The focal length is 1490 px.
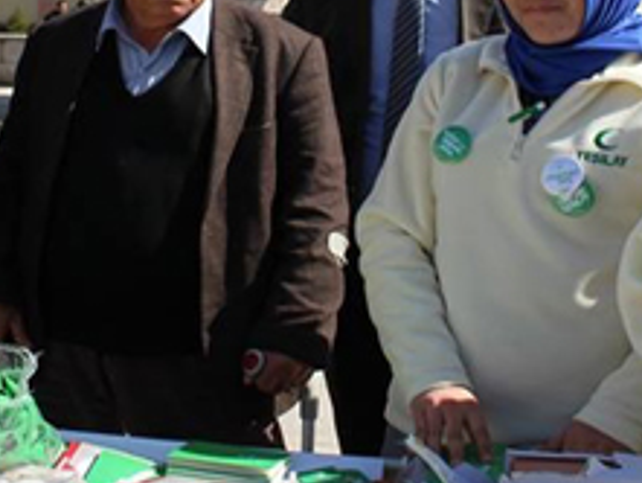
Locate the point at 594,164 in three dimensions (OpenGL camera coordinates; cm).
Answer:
(47, 13, -261)

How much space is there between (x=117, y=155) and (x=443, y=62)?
766 millimetres

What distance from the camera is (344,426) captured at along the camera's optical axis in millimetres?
3819

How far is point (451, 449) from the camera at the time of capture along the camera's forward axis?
2549 millimetres

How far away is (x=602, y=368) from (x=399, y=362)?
1.17 ft

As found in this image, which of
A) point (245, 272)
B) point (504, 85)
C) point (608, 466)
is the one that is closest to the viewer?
point (608, 466)

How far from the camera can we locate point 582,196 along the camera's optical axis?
2601mm

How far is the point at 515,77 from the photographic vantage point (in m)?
2.74

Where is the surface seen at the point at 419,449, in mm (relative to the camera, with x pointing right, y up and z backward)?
(155, -328, -2389)

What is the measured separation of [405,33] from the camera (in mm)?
3935

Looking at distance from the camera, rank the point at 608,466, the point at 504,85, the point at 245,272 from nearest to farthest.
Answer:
1. the point at 608,466
2. the point at 504,85
3. the point at 245,272

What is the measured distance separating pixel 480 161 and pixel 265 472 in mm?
689

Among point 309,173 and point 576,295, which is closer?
point 576,295

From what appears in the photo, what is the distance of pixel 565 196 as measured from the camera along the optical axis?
102 inches

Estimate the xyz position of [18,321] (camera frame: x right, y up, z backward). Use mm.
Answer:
(-672, -178, -3290)

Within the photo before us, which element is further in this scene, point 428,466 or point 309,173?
point 309,173

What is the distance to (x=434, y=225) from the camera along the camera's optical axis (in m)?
2.79

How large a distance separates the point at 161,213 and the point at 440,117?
0.73m

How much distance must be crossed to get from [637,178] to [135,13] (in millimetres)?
1164

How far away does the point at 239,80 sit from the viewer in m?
3.23

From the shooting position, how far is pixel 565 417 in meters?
2.70

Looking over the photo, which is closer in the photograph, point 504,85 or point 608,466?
point 608,466

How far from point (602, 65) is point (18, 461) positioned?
1.22 meters
